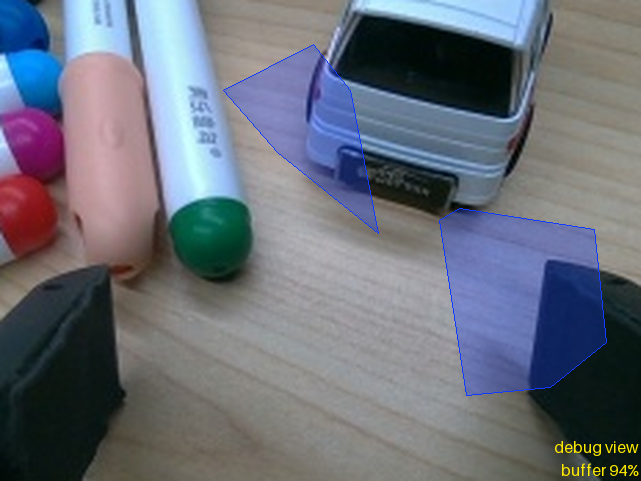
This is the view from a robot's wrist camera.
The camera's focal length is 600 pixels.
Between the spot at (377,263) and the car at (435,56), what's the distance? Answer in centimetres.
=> 4.0 cm
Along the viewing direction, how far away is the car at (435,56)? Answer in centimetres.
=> 10.9 cm
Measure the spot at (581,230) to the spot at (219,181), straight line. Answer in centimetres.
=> 7.5 cm
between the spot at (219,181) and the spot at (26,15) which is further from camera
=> the spot at (26,15)
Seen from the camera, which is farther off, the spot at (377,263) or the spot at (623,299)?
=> the spot at (377,263)
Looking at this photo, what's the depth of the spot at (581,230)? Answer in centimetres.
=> 12.7 cm
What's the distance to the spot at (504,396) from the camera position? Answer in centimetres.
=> 10.8 cm
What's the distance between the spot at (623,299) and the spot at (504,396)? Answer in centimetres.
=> 3.7 cm
